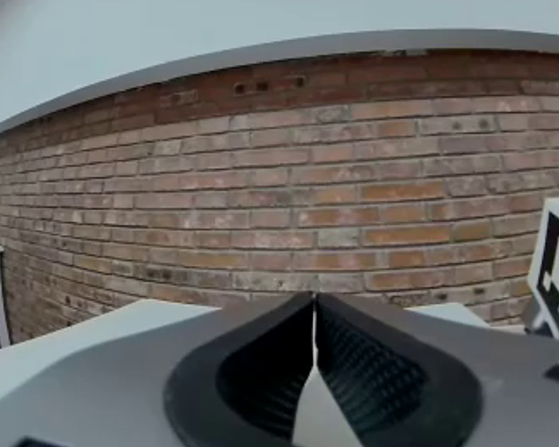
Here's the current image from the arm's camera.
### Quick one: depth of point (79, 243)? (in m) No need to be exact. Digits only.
0.96

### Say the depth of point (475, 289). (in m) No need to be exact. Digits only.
0.60

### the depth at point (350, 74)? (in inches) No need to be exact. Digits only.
26

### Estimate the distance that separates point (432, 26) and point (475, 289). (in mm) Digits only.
713

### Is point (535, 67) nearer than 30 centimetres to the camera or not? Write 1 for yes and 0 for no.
0

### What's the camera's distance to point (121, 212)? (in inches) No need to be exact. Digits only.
35

